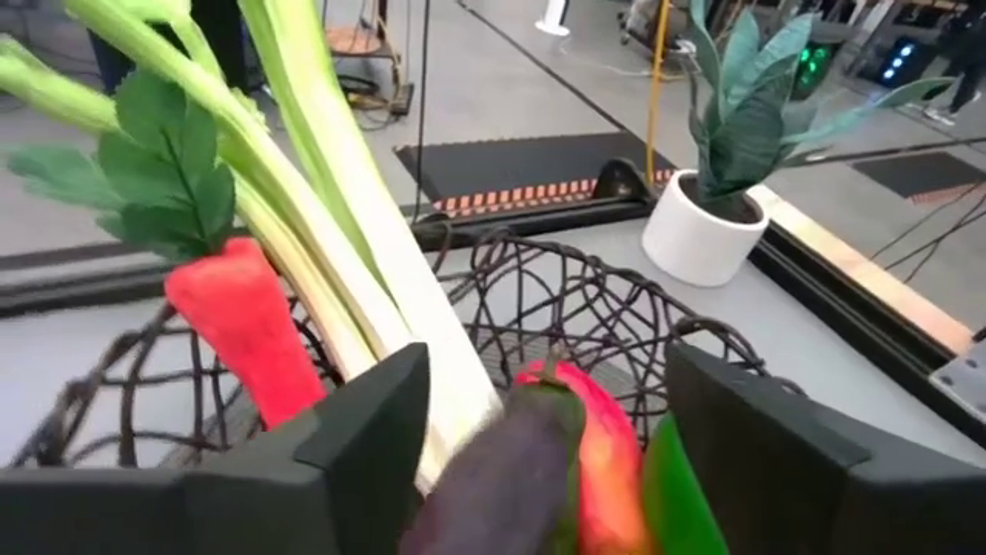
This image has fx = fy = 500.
**How far is the fingertip position from the eggplant, in cm? Number only.**
8.7

**Please say distance from gripper finger tip until the carrot. [cm] Number only.**
13.4

**From the jaws, how far left or right is the leek, in cm? Number only. Count right as positive.**
-7.2

